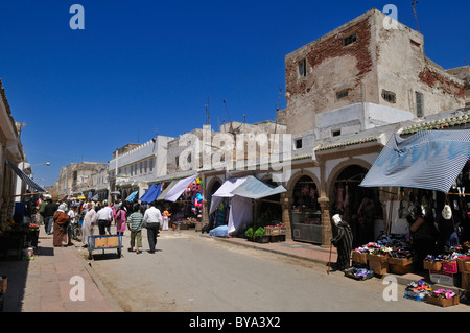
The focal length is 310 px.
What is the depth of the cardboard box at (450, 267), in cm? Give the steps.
Endpoints: (442, 267), (457, 267)
Real size ≈ 29.0 cm
Size in the image = 457 - 442 = 15 px
Distance from the camera = focal length × real size / size in the image = 310 × 29.0 / 15 = 599.3 cm
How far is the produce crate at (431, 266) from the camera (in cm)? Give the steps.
Endpoints: (423, 265), (442, 266)
Real size ≈ 36.5 cm
Size in the image = √((442 - 423)² + (266 - 265)²) = 19 px
Distance from the camera = focal length × real size / size in the image = 310 × 36.5 / 19 = 595.5 cm
